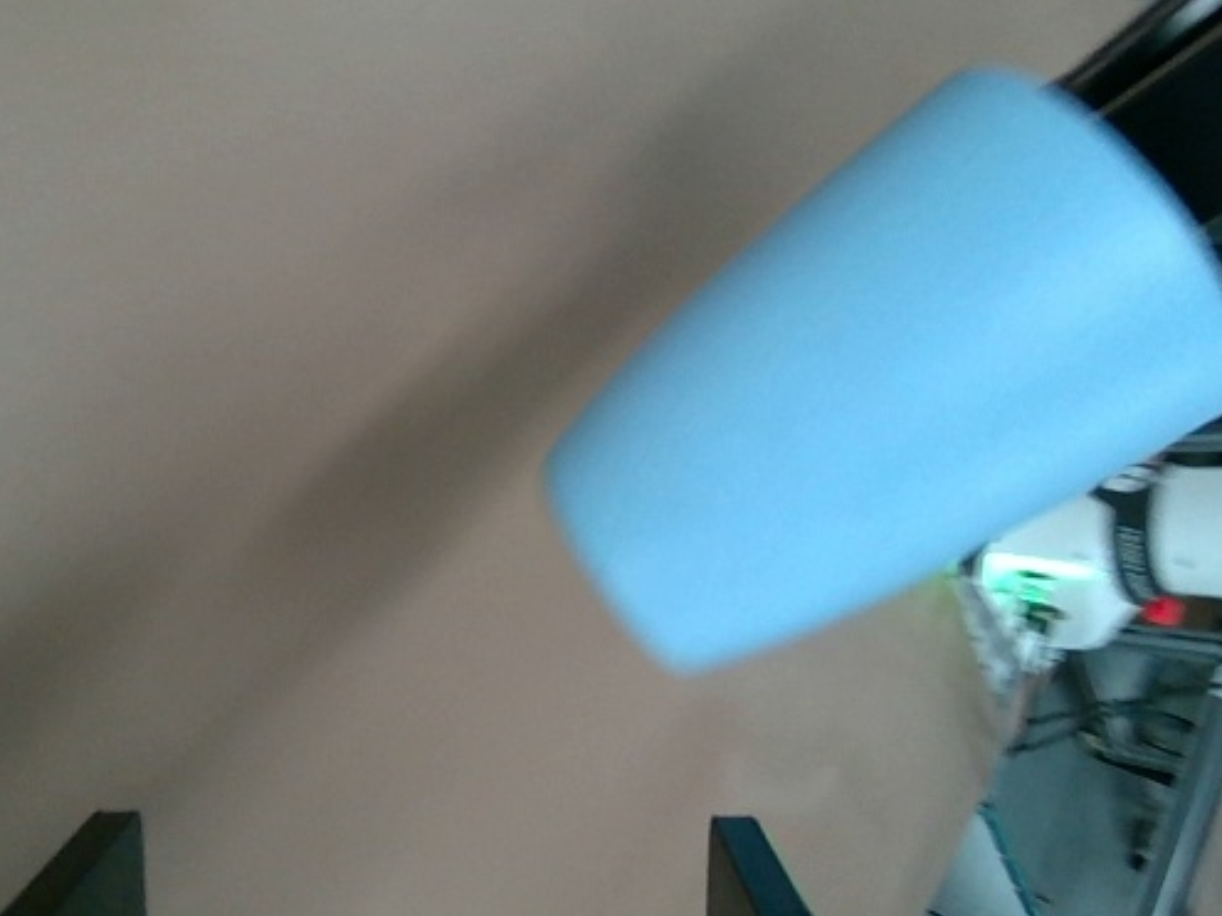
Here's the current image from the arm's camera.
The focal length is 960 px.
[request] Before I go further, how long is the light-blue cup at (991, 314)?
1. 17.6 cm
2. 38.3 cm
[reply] 1
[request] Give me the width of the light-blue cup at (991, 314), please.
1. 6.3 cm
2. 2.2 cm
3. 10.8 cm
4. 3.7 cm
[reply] 3
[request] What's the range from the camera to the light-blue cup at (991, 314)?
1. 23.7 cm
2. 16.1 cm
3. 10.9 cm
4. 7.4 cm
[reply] 1
